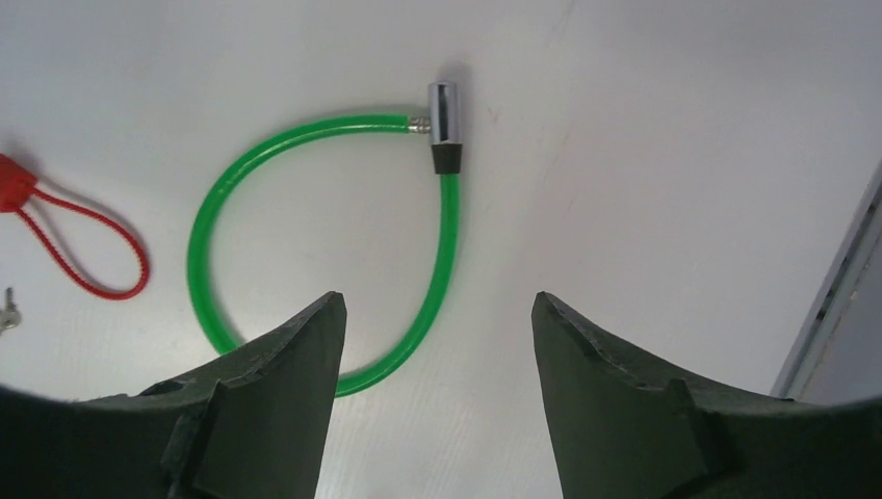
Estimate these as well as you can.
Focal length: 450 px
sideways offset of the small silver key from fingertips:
left by 0.348 meters
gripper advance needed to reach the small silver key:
0.103 meters
